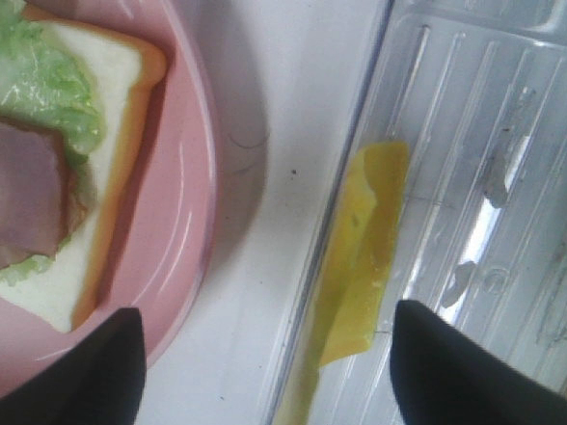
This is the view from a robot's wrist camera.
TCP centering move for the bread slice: left 1.7 inches, up 2.4 inches
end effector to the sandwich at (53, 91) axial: 2.4 inches
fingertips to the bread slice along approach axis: 2.4 inches
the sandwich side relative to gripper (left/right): left
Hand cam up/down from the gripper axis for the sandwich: up
